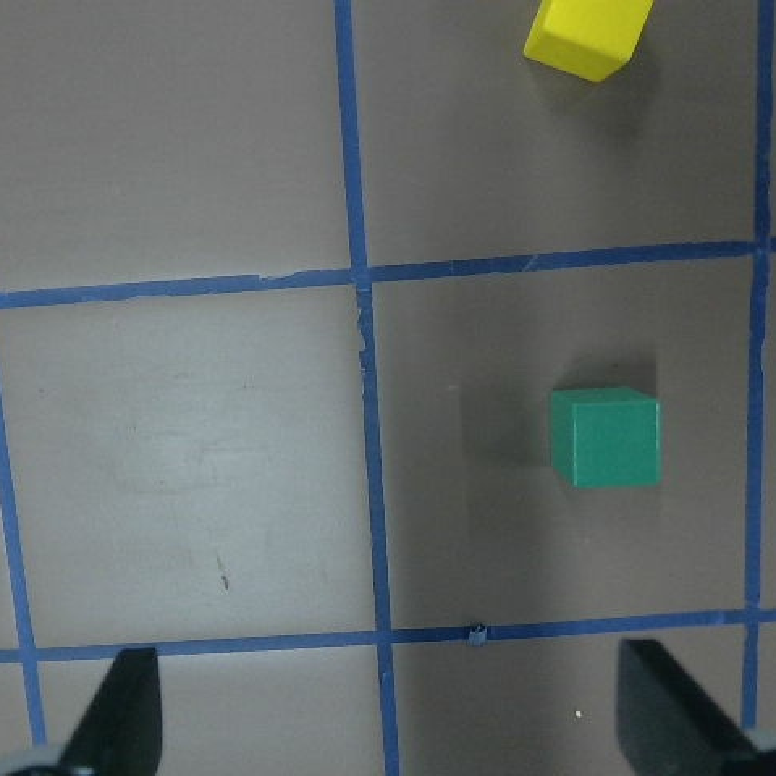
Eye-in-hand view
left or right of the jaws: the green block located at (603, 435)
Right

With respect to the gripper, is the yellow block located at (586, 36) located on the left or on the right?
Right

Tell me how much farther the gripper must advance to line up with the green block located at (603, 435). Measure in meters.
0.267 m

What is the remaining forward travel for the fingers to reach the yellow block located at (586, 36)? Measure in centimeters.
25.2 cm

